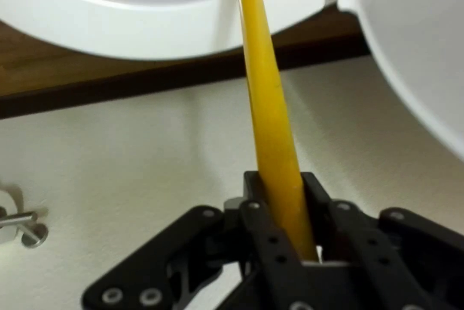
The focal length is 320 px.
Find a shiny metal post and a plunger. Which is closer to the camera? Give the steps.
Shiny metal post: pixel (15, 219), depth: about 56.4 cm
Plunger: pixel (273, 142), depth: about 16.1 cm
Comparison: 16.1 < 56.4
Closer: plunger
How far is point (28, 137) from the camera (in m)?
0.816
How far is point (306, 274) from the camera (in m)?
0.081
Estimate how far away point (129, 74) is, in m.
0.927
